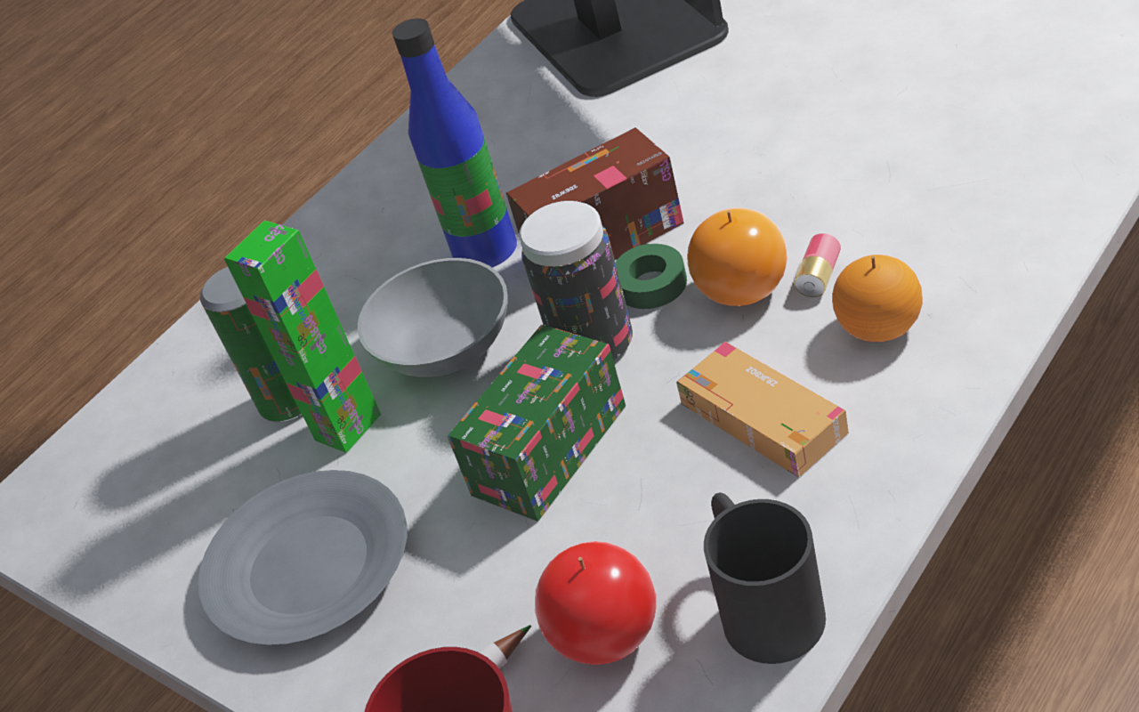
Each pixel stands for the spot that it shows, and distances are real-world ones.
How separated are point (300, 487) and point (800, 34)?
68.7cm

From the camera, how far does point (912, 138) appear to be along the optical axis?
4.256ft

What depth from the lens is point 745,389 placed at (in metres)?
1.087

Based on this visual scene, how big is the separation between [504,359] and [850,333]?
28.3 cm

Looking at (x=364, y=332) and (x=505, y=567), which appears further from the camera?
(x=364, y=332)

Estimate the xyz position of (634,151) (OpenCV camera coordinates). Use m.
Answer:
(0.055, -0.174, 1.247)

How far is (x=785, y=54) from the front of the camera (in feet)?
4.705

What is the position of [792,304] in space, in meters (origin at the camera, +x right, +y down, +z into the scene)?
(0.179, -0.041, 1.179)

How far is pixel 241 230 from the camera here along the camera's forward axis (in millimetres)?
2590

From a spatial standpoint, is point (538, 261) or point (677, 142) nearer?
point (538, 261)

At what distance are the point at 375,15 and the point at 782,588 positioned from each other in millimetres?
2371

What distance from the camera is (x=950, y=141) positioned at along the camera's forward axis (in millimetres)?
1282

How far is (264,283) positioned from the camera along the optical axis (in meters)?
1.045

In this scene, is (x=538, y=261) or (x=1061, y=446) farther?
(x=1061, y=446)

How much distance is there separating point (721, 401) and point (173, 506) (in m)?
0.445

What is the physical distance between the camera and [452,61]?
284.3cm

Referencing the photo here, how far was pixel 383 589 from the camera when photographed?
103.7 cm
